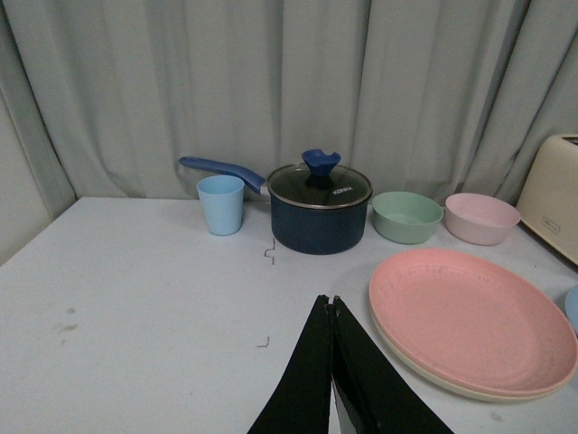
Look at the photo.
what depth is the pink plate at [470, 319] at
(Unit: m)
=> Approx. 0.447 m
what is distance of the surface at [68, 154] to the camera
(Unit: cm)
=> Approx. 65.1 cm
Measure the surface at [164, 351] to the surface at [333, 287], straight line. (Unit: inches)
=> Approx. 9.2 in
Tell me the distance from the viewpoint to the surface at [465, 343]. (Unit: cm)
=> Approx. 41.4 cm
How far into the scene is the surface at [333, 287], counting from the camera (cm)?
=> Approx. 50.6 cm
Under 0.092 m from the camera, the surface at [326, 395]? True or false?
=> True
